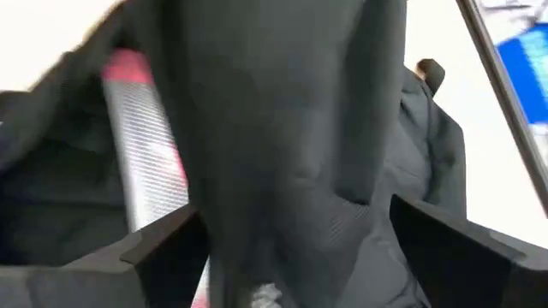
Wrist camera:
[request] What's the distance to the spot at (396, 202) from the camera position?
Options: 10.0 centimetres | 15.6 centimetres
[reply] 10.0 centimetres
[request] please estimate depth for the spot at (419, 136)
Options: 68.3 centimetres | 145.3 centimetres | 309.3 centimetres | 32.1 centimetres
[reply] 32.1 centimetres
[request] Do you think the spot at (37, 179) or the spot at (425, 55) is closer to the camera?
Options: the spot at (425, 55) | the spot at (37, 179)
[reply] the spot at (37, 179)
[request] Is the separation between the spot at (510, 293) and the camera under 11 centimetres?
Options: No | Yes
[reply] Yes
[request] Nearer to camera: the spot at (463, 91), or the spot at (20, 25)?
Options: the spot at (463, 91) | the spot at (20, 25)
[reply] the spot at (20, 25)
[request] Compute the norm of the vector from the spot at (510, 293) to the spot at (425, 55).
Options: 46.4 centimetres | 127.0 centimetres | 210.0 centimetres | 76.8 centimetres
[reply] 46.4 centimetres
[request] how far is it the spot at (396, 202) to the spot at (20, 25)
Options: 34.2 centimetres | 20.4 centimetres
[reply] 34.2 centimetres
